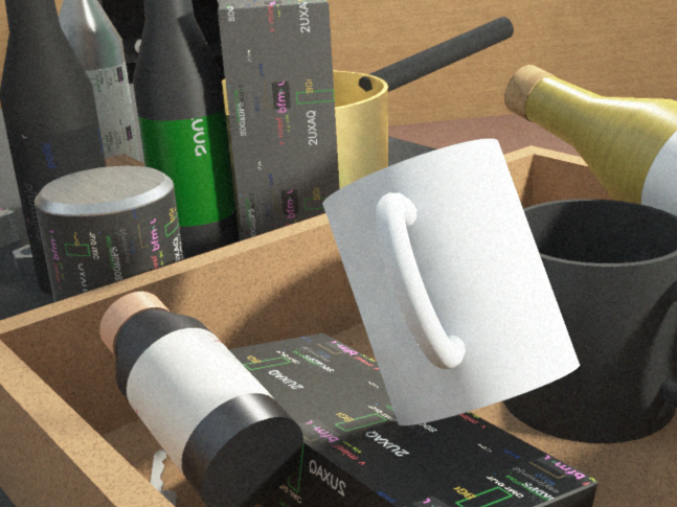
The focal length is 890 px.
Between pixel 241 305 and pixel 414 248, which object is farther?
pixel 241 305

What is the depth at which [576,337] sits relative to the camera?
0.402 m

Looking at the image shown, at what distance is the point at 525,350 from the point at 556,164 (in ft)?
1.000

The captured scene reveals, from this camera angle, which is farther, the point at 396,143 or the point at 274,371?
the point at 396,143

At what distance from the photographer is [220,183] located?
24.35 inches

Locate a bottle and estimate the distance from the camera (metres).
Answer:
(200, 404), 0.324 metres

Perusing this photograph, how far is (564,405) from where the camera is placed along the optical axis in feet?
1.372

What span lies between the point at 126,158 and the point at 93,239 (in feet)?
1.103

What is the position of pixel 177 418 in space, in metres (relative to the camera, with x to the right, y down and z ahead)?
(-0.059, 0.061, 0.326)

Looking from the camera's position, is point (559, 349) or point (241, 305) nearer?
point (559, 349)

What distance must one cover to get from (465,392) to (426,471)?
34 millimetres

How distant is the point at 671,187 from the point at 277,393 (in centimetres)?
21.7

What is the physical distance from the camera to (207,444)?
314mm

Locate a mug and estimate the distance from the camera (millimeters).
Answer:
(624, 322), 395 millimeters

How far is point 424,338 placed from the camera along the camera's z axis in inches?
11.45

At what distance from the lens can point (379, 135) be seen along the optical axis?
724 mm

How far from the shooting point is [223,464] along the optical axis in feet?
1.034

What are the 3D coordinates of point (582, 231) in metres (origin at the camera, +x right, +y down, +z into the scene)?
(0.129, -0.012, 0.469)

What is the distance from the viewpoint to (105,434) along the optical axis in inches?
17.79

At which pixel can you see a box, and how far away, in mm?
[279,106], 587 mm
